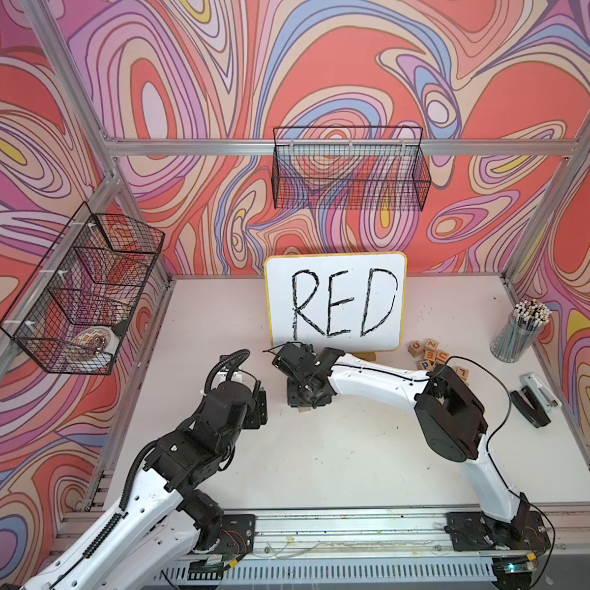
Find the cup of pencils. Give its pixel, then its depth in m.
(527, 317), 0.889 m
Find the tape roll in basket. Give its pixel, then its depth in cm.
(105, 339), 72.7 cm
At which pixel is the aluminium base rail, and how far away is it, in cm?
(333, 550), 73.9 cm
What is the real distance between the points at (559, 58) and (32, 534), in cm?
145.7
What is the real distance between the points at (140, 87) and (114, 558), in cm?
91.1
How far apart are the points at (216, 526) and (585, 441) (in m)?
0.908
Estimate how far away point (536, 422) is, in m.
0.876
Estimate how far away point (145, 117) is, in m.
0.866
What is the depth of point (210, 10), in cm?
72.5
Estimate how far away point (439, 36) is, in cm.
76.6
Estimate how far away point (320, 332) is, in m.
0.946
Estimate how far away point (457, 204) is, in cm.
106.9
